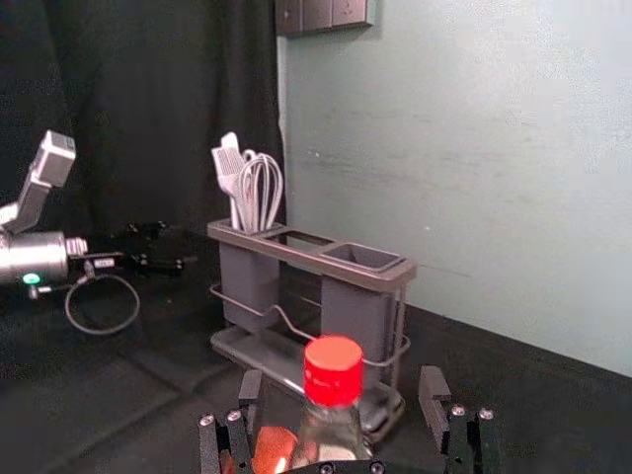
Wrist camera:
Input: Report the depth value at the point at 62,450. In inches, please.
Output: Around 13.6 inches.
Input: How far away from the viewer does the point at 592,386 sit (inches)?
Output: It's 16.8 inches away.
Input: From where this photo was taken, how far away is the point at 453,82 (inches)?
Output: Its depth is about 30.1 inches.
Input: Range to the point at 437,393 (inches)?
Output: That's 5.8 inches.
